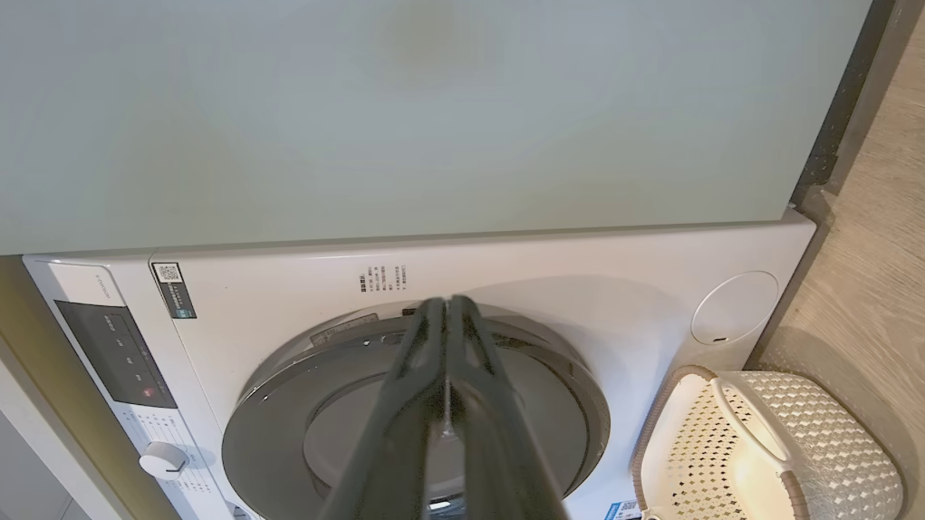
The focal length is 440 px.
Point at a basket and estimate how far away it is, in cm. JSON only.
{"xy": [768, 488], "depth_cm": 55.4}
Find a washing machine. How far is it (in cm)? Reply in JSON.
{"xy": [237, 339], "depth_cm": 42.9}
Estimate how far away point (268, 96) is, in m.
0.32
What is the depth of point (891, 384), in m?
0.40
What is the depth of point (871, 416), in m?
0.42
